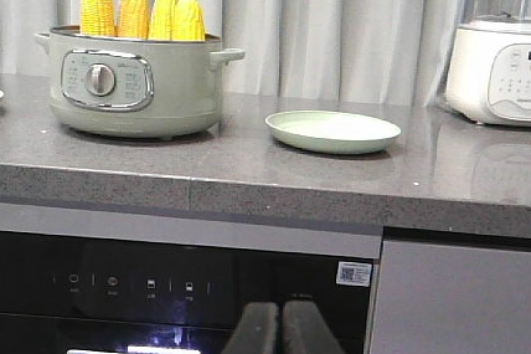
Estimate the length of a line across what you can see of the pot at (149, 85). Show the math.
Physical size ≈ 23.2 cm
Endpoints: (49, 78), (221, 90)
Apparent size = √((221 − 49)² + (90 − 78)²) = 172 px
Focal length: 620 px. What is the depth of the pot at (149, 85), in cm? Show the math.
Distance = focal length × physical size ÷ apparent size = 620 × 23.2 ÷ 172 = 83.6 cm
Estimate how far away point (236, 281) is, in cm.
76.3
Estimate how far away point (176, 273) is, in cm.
76.2
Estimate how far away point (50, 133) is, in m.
0.860
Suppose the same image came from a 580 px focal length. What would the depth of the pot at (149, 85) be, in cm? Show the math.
Distance = focal length × physical size ÷ apparent size = 580 × 23.2 ÷ 172 = 78.2 cm
